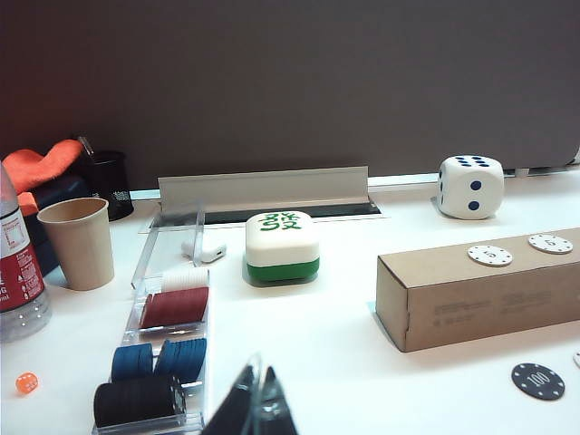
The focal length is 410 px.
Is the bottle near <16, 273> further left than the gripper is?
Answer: Yes.
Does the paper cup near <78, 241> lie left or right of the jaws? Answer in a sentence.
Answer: With respect to the fingers, the paper cup near <78, 241> is located on the left.
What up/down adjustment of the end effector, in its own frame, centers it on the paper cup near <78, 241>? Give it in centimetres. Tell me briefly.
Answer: The gripper should go 16.8cm down.
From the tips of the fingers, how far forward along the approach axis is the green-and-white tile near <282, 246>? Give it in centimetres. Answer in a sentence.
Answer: In the gripper's forward direction, the gap from the tips to the green-and-white tile near <282, 246> measures 32.7cm.
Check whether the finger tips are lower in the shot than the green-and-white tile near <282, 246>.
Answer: Yes.
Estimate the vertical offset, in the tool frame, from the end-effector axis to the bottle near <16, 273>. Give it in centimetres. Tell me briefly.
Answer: It's 15.6cm down.
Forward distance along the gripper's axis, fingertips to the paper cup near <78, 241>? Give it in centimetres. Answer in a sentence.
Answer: The axial distance from the jaws to the paper cup near <78, 241> is 32.6cm.
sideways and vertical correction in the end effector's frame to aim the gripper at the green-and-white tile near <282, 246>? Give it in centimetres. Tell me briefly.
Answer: Move the gripper 1.1cm left and 17.3cm down.
